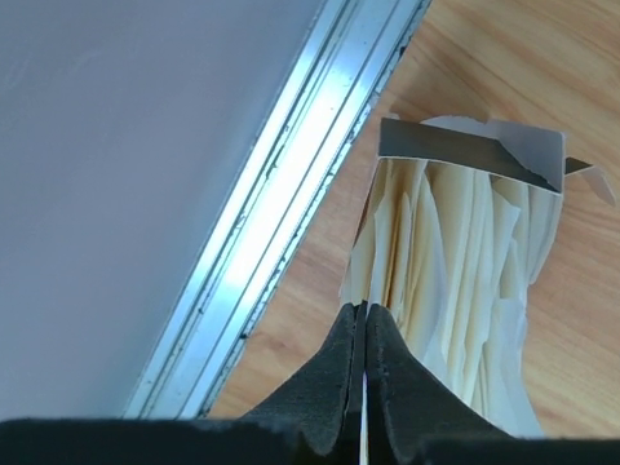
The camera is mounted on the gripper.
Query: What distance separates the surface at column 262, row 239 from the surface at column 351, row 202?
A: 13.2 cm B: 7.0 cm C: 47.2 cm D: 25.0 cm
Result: B: 7.0 cm
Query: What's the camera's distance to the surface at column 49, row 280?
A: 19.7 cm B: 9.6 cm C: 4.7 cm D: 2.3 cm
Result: A: 19.7 cm
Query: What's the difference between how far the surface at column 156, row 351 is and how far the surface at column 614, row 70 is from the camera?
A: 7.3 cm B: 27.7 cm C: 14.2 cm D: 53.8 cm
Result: C: 14.2 cm
